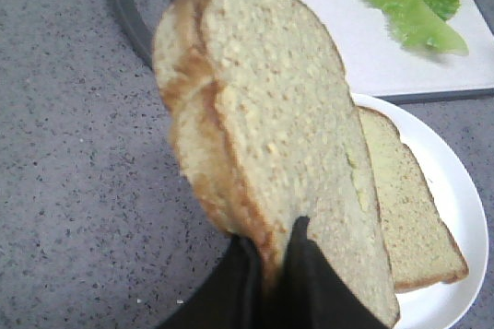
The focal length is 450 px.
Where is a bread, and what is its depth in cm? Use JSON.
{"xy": [426, 256], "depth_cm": 30.4}
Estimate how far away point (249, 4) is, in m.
0.131
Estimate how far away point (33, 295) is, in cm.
25.1
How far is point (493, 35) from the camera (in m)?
0.462
